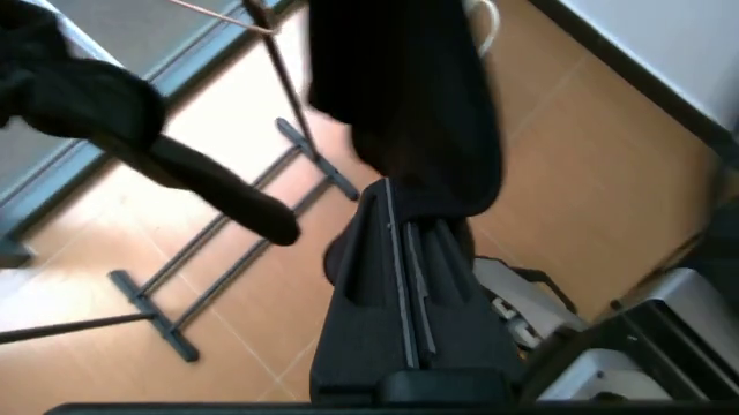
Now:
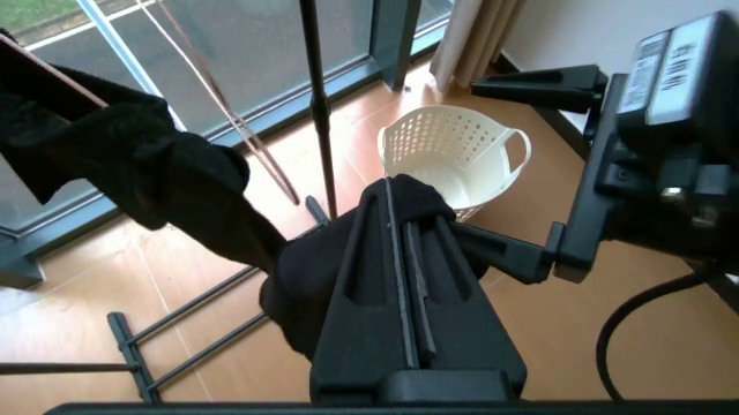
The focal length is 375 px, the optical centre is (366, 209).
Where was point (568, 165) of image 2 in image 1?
[542, 31]
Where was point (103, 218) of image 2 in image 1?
[70, 185]
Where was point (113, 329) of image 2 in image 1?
[119, 285]
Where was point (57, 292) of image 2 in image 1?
[51, 263]
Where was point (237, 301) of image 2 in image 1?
[231, 235]
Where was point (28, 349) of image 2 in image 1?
[44, 320]
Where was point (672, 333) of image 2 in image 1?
[655, 183]
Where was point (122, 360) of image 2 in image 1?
[137, 310]
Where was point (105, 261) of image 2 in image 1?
[90, 224]
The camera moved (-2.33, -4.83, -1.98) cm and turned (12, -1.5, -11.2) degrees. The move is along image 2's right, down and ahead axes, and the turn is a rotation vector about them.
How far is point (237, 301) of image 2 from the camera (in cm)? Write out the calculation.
Same point in image 1: (231, 235)
Lens distortion: small
Corrected for the turn = (231, 235) rotated by (-12, 1.5, 11.2) degrees = (228, 288)
Shift in y = 288 - 301 = -13 px
Pixels from centre = 288 - 209 = 79 px
Depth = (focal length * move down - pixels from centre * move ahead) / shift = (375 * (-4.83) - 79 * (-1.98)) / (-13) = (-1811.25 - (-156.42)) / (-13) = -1654.83 / (-13) = 127.3 cm
